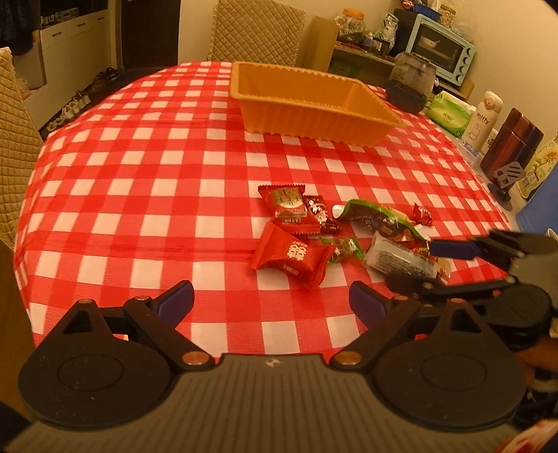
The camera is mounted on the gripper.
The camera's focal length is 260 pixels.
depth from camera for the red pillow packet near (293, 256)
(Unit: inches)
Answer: approx. 8.4 in
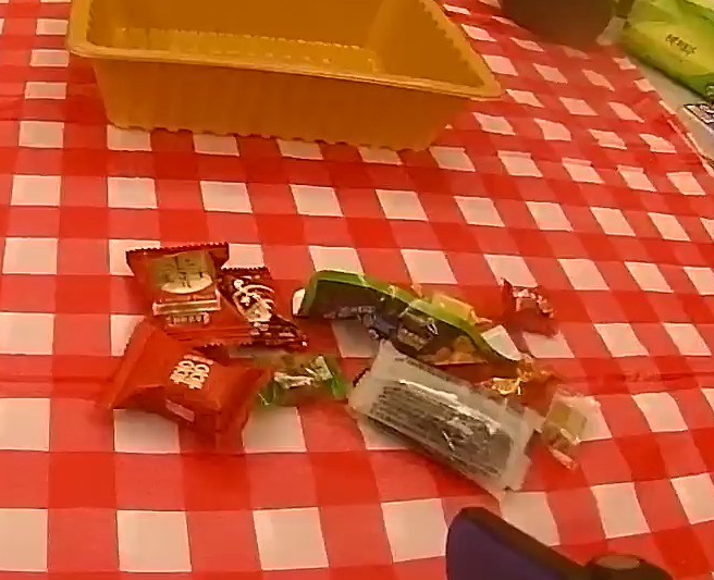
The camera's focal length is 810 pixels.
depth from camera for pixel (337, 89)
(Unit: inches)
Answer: approx. 19.6 in
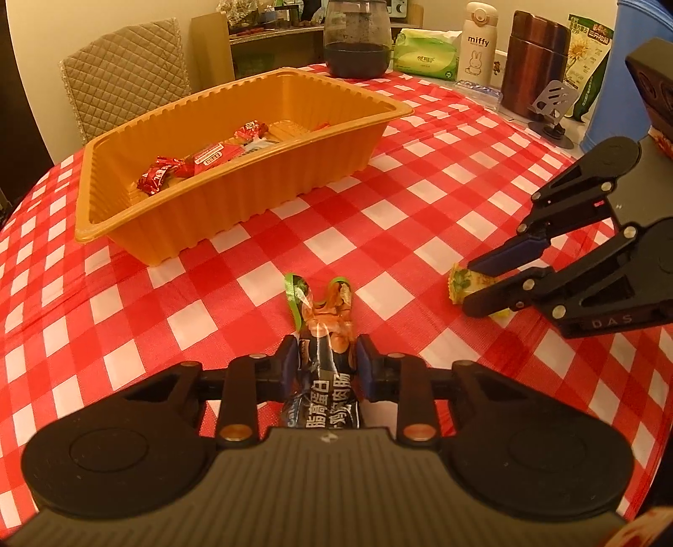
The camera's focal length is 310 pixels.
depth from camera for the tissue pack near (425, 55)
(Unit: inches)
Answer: approx. 20.7 in
